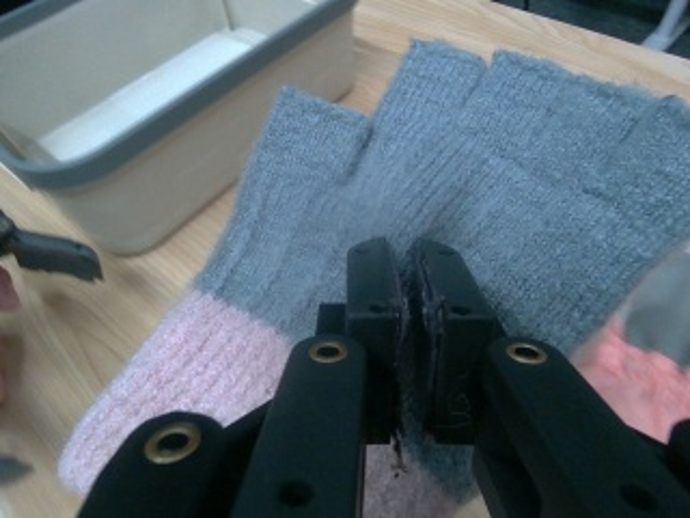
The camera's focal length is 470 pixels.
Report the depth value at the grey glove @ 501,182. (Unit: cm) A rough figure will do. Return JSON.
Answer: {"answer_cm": 12}
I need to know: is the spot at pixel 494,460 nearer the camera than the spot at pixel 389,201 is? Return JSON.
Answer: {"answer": true}
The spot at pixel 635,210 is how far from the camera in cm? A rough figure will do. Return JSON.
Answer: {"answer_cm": 10}
